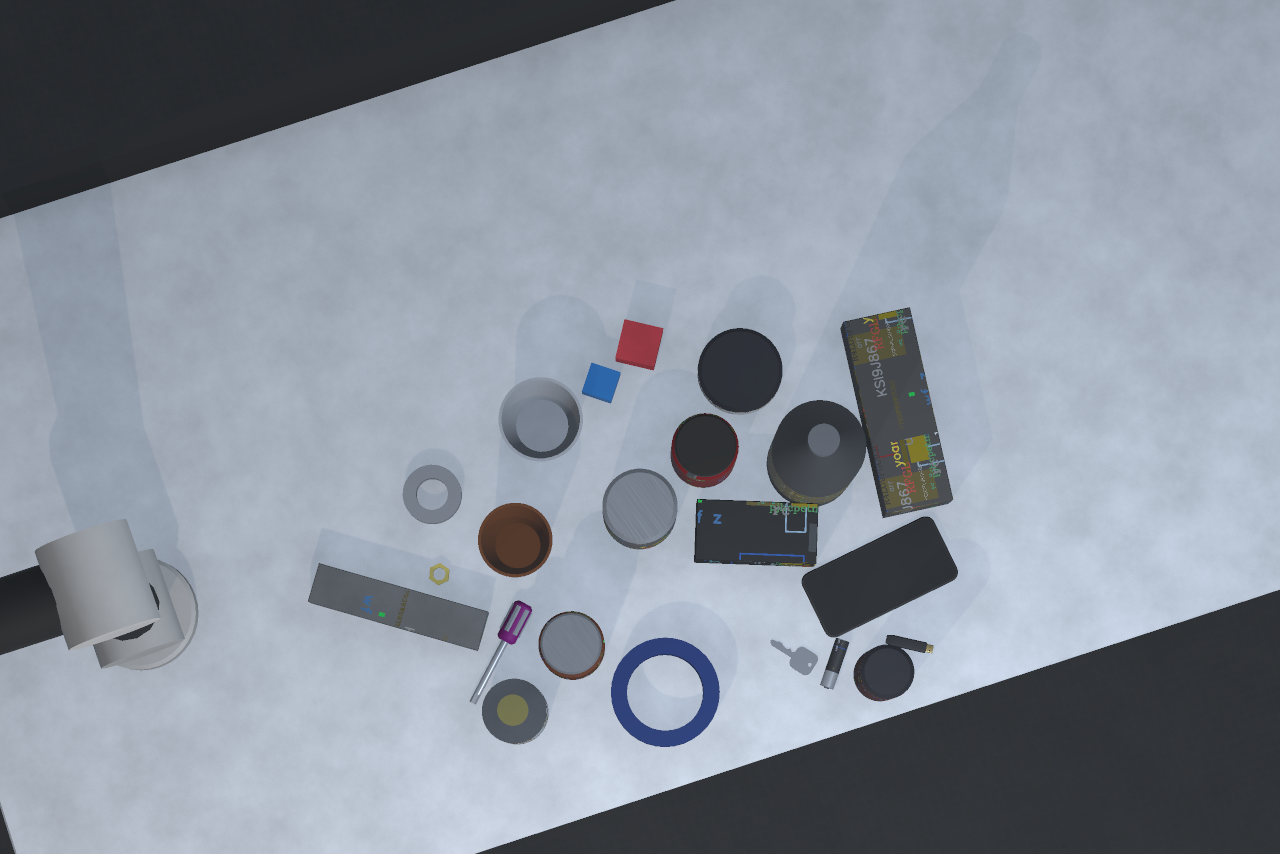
Operator: For this image, determine the depth of the box at pixel (x=398, y=607). I need it in centimeters. Digits only.
Robot: 441
Operator: How far do you reckon the jar at pixel (x=571, y=645) is from the can at pixel (x=739, y=371) in centimeters? Digits only.
Robot: 34
Operator: Please report the distance between the lens and the block at pixel (x=601, y=383). I need it in centimeters. Digits only.
Robot: 444
Operator: Based on this photo, what's the distance between the block at pixel (x=601, y=383) and the box at pixel (x=398, y=607) in centimeters? Digits only.
Robot: 30
Operator: Is point (x=124, y=117) nearer the camera than point (x=436, y=617) is?
Robot: no
